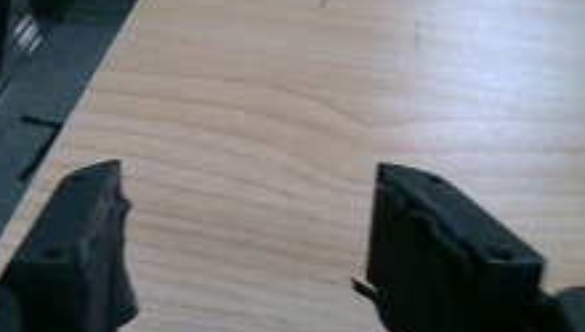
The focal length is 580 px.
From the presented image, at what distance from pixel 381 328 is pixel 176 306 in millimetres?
47

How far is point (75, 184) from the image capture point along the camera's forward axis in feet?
0.297

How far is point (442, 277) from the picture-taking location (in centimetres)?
8.3

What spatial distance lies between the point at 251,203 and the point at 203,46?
0.247 feet

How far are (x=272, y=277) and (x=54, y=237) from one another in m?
0.075

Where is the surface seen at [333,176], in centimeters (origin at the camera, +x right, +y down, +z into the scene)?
(1.1, 0.3, 16.8)

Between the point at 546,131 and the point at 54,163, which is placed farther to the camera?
the point at 546,131

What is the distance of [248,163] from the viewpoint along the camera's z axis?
0.168 metres

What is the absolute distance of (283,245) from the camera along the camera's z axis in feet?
0.488

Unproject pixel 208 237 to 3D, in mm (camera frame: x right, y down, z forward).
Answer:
(-22, 19, 147)

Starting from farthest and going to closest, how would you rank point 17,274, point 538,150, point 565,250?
point 538,150
point 565,250
point 17,274

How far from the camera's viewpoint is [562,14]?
0.801 feet

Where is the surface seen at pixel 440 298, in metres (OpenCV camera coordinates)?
(0.020, 0.018, 0.083)

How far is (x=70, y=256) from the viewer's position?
0.070 metres

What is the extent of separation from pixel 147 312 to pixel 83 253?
2.47 inches

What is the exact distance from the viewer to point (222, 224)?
0.495 feet

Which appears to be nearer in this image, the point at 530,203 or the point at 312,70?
the point at 530,203

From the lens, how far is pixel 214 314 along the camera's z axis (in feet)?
0.432

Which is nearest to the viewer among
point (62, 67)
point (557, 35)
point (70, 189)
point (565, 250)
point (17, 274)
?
point (17, 274)

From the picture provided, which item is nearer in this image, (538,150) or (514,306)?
(514,306)

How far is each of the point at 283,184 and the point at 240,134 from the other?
2.4 centimetres

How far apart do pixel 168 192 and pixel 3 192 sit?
971 millimetres

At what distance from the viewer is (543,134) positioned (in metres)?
0.191
